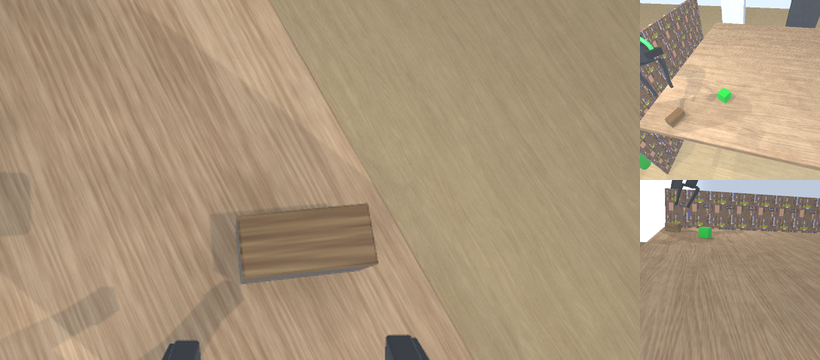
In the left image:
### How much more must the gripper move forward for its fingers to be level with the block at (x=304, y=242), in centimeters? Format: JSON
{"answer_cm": 10.4}

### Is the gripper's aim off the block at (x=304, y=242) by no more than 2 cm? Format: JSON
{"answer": true}

